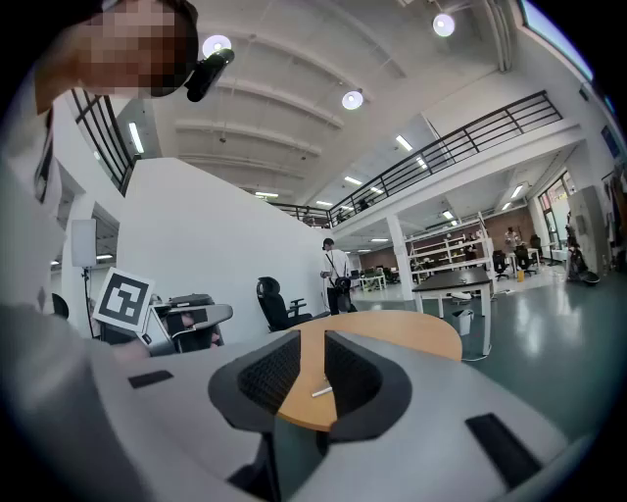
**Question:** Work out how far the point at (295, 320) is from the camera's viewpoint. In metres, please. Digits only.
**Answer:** 2.3

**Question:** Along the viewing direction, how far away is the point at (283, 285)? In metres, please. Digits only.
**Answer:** 2.7

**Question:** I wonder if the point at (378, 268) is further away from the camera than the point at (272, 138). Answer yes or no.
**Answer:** Yes

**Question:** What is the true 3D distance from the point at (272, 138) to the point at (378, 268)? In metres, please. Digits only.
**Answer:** 7.3

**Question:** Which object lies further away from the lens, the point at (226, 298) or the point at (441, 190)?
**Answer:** point at (441, 190)

